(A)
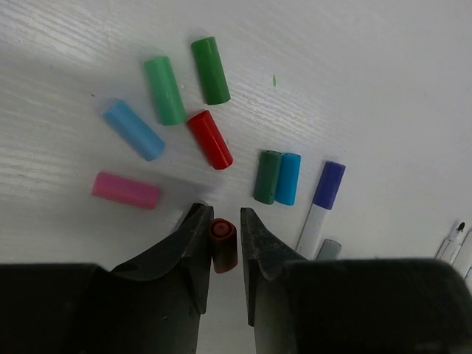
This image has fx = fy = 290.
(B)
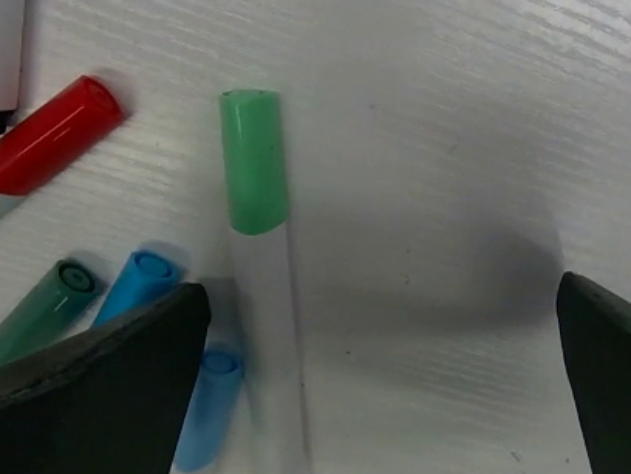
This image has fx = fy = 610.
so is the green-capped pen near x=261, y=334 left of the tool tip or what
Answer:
Yes.
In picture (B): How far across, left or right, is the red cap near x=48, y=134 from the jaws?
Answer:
Around 69 mm left.
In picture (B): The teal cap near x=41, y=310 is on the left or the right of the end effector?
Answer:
My answer: left.
